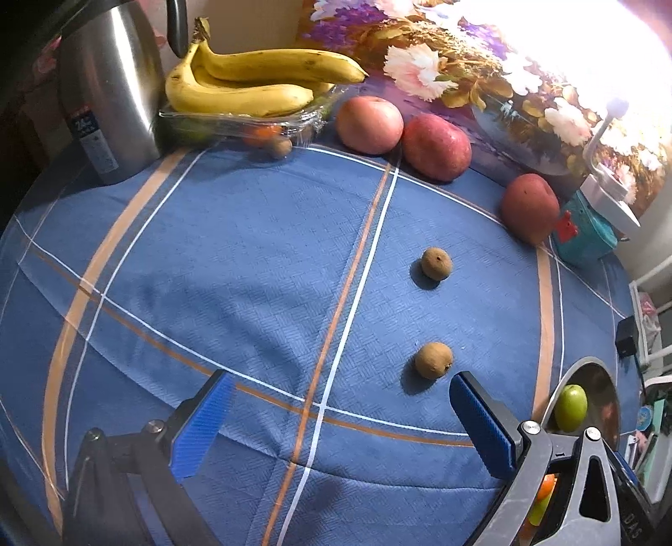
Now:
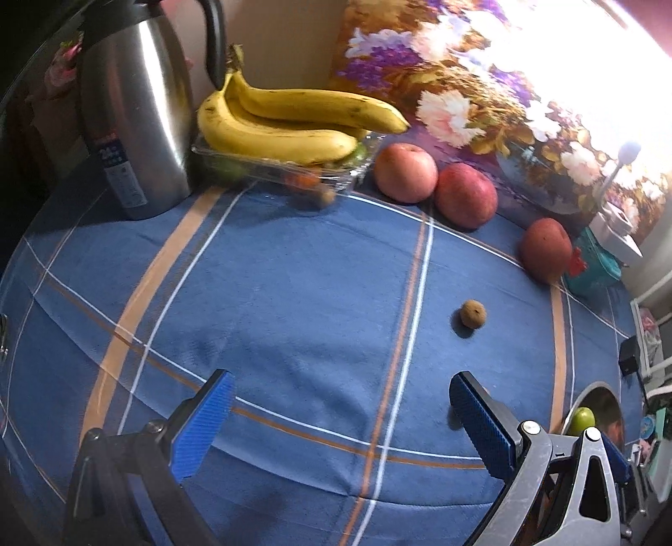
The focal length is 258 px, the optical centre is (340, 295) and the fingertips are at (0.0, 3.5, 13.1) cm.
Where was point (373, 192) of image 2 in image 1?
[334, 145]
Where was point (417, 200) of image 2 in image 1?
[381, 151]
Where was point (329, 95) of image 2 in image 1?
[285, 52]
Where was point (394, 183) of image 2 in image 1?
[355, 133]
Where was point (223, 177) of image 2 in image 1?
[189, 139]
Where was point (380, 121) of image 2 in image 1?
[336, 71]
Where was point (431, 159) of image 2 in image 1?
[396, 110]
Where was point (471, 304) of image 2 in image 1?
[433, 252]
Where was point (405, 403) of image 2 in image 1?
[349, 357]
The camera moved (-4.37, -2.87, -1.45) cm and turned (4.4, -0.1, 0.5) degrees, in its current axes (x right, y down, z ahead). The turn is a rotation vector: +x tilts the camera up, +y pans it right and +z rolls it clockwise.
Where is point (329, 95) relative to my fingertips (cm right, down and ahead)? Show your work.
In image 1: (285, 52)
Lens distortion: too large to triangulate
Depth by eye ≈ 19.3 cm
Right of the camera ≈ -1.0 cm
Down from the camera ≈ -19.3 cm
Offset = (right, down, depth) - fingertips = (-1.0, -19.3, 19.3) - (0.0, 3.5, 13.1) = (-1.0, -22.8, 6.2) cm
Would the fingertips close on that exact spot? no
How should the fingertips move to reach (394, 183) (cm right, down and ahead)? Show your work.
In image 1: (355, 133)
Lens distortion: too large to triangulate
Depth by eye ≈ 25.2 cm
Right of the camera ≈ 5.8 cm
Down from the camera ≈ -11.9 cm
Offset = (right, down, depth) - fingertips = (5.8, -11.9, 25.2) - (0.0, 3.5, 13.1) = (5.8, -15.4, 12.1) cm
Would the fingertips close on that exact spot? no
